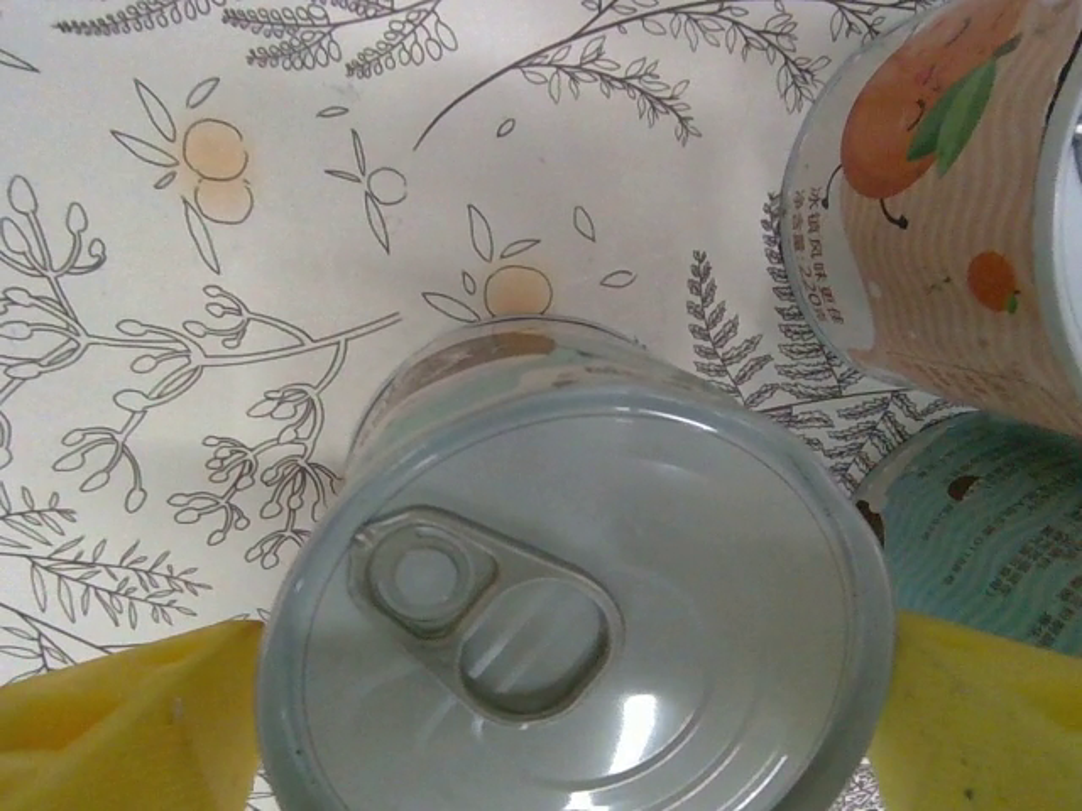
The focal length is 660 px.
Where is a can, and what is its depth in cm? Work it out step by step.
Pixel: (584, 590)
Endpoints: (295, 565), (883, 565)
Apparent size = 883 - 295 = 588 px
Actual size ~ 6.6 cm
Distance = focal length * actual size / apparent size = 660 * 6.6 / 588 = 7.4 cm
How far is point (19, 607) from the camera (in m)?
0.13
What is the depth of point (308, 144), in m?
0.11
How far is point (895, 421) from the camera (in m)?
0.14
